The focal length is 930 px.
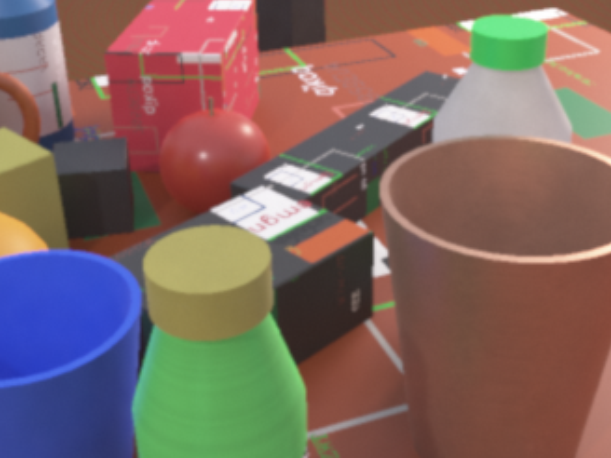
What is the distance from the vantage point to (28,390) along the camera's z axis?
281 millimetres

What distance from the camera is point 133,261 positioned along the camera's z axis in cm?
39.4

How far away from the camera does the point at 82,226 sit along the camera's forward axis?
501mm

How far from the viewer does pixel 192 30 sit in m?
0.566

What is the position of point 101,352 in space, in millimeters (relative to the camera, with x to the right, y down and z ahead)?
(-63, 38, 291)

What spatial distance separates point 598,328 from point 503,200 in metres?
0.075

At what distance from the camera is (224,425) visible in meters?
0.220

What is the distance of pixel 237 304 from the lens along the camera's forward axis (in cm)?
21.1

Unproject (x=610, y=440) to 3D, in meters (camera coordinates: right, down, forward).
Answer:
(0.117, 0.081, 0.362)

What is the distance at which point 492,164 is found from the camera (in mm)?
352

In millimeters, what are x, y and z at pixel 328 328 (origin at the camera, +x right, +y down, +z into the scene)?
(10, 44, 412)

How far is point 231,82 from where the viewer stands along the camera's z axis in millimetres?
564

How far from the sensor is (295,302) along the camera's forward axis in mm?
388

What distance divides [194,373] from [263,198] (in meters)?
0.228
